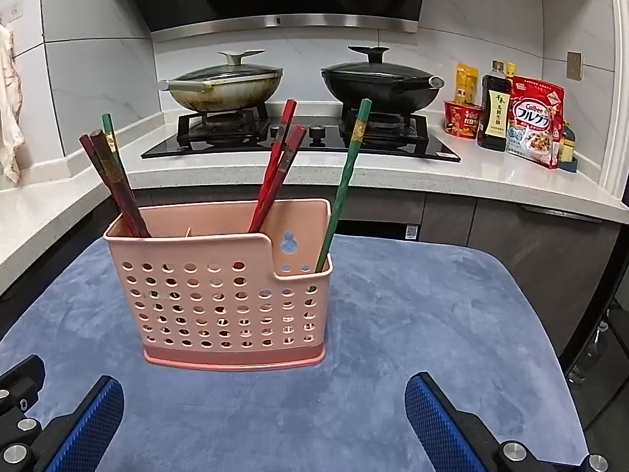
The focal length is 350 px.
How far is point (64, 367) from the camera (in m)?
0.333
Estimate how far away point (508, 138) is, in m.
0.758
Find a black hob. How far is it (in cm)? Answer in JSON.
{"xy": [389, 134], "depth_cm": 80.4}
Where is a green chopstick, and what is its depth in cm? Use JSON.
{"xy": [367, 103], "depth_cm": 25.2}
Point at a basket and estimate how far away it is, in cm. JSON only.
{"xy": [211, 301], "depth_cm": 28.5}
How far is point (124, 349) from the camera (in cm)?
35.6
